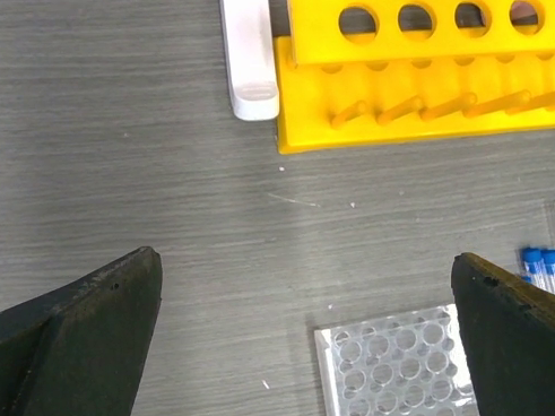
Relative to the camera, the spot at (396, 358) sits at a depth of 344 mm.
The camera depth at the spot at (42, 306) is 100 mm.
Seen from the camera, of the spot at (423, 163) and the spot at (554, 373) the further one is the spot at (423, 163).
distance from the spot at (423, 163) to the spot at (42, 306) is roughly 293 mm
The Euclidean distance from the spot at (396, 358) to the spot at (453, 363) measures 44 mm.
Seen from the camera, the spot at (336, 172) lies at a depth of 340 mm.
